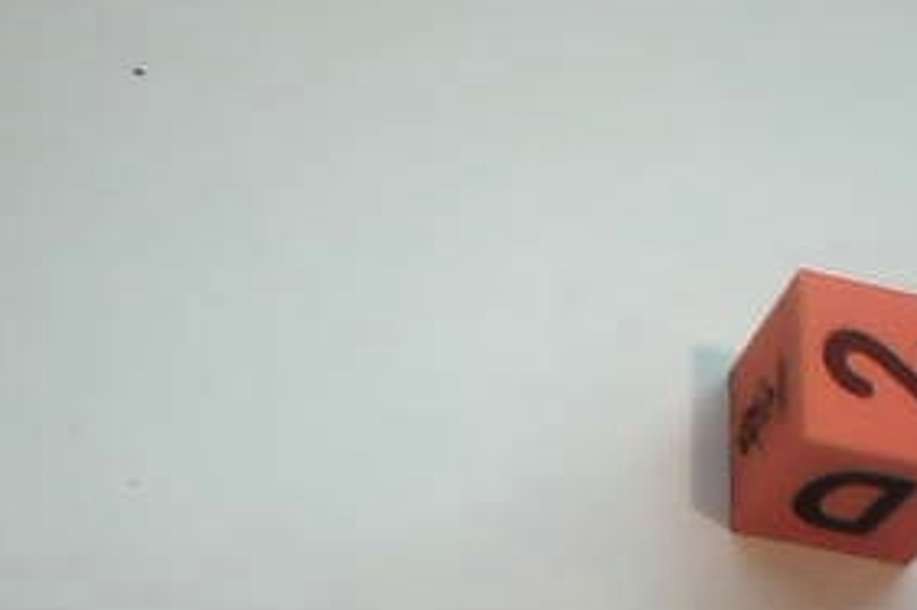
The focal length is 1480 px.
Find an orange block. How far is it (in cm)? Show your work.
Pixel: (863, 432)
Endpoints: (841, 548), (890, 292)
Span in the image = √((890 − 841)² + (548 − 292)²) = 261 px
Physical span ≈ 6.7 cm
Depth = focal length × physical span / span in the image = 1480 × 6.7 / 261 = 38.0 cm
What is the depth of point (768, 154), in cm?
46.9
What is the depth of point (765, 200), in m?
0.457
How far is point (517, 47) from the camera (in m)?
0.470
